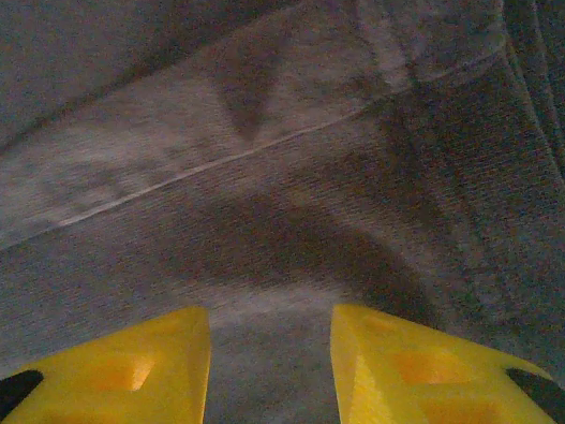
Along the approach direction, how far is the stitched hem at 240,140 past the fingertips? Give it in mm. A rough figure will do.
=> 25
How far apart sideways are the gripper tips and the stitched hem at 240,140, and in what direction? Give it in mm. A rough figure will do. Use signs: + is right.
=> -7
